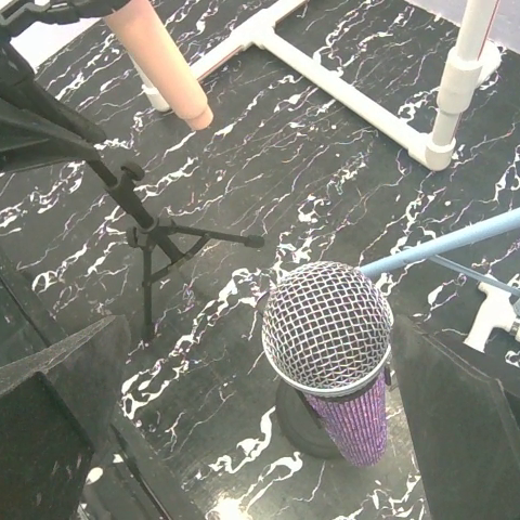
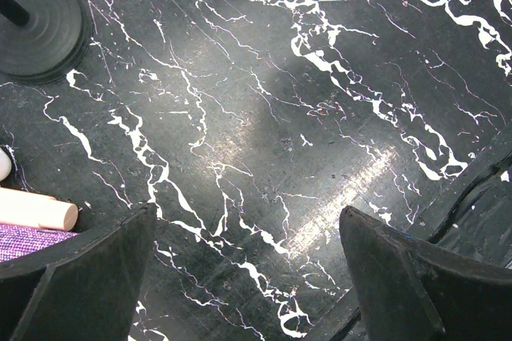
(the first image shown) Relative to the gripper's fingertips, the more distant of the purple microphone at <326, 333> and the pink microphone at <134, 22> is the pink microphone.
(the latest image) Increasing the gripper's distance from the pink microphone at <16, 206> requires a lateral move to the right.
